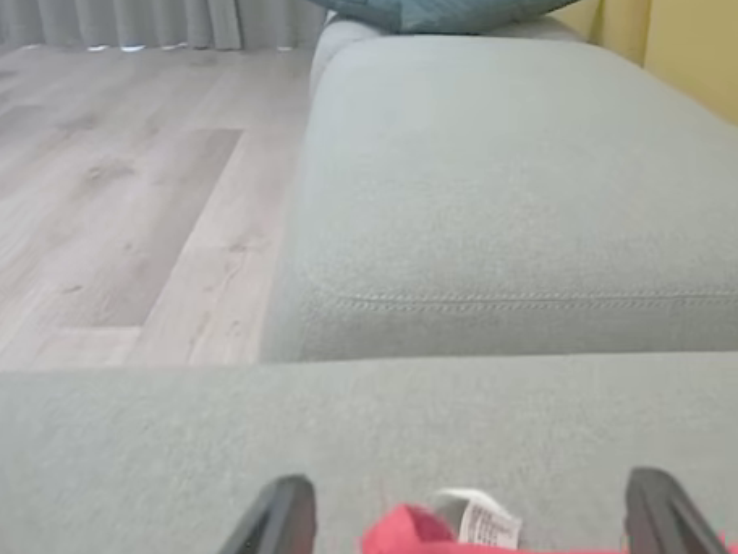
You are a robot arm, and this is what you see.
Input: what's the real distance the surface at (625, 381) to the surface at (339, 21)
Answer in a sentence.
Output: I'd say 159.2 cm.
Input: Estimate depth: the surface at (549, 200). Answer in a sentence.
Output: I'd estimate 67.4 cm.
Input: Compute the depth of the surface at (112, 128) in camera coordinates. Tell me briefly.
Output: Maybe 242.1 cm.
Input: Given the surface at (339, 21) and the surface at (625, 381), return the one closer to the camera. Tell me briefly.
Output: Should be the surface at (625, 381).
